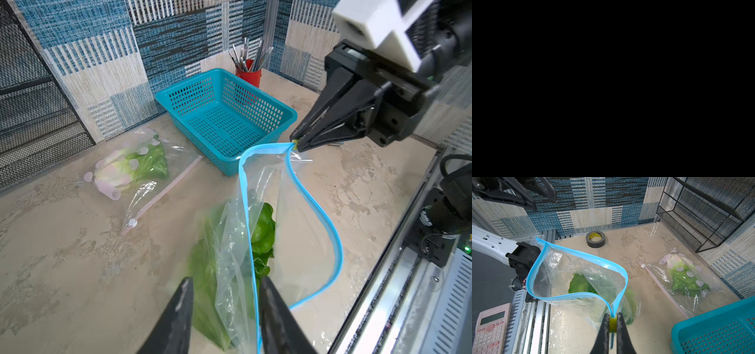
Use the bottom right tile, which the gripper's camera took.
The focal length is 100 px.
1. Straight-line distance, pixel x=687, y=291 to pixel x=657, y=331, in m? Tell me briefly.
About 0.169 m.
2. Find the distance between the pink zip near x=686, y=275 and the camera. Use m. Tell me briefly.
About 0.362 m from the camera.
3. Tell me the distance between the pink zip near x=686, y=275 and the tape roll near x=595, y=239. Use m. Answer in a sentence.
They're about 0.463 m apart.
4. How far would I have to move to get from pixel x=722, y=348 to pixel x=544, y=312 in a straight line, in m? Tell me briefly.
roughly 0.594 m
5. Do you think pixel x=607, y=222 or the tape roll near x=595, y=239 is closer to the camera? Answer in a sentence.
The tape roll near x=595, y=239 is closer.
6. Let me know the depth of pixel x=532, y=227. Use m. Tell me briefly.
Estimated at 0.580 m.
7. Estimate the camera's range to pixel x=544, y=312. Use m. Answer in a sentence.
I'd estimate 0.359 m.
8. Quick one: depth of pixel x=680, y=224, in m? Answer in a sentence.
The camera is 0.596 m from pixel x=680, y=224.
